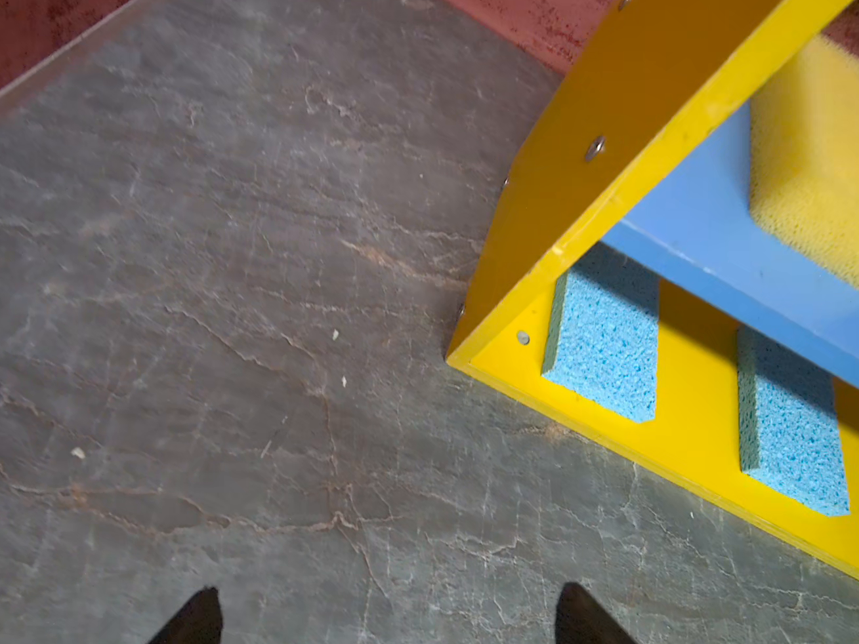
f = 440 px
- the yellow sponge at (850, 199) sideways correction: 17.5 cm right
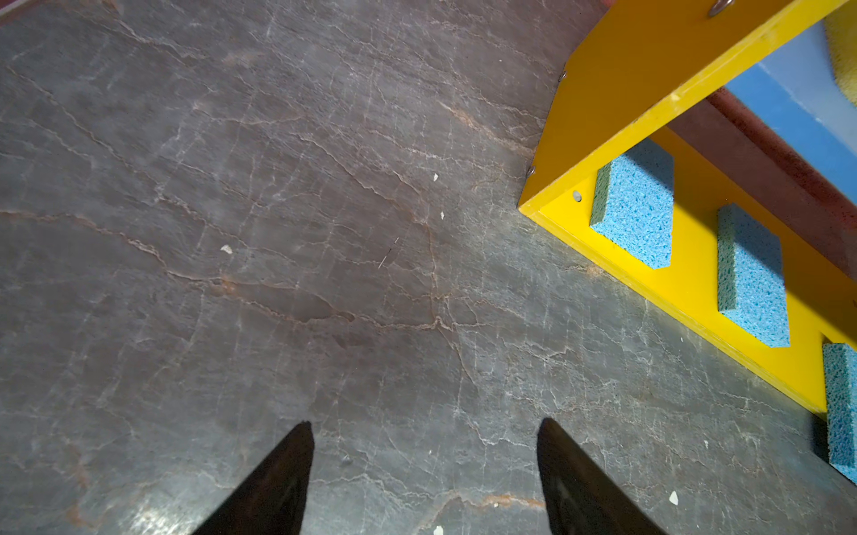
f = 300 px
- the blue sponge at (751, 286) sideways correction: 31.4 cm right
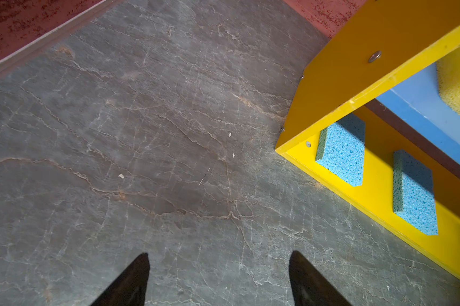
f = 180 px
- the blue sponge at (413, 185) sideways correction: 33.2 cm right
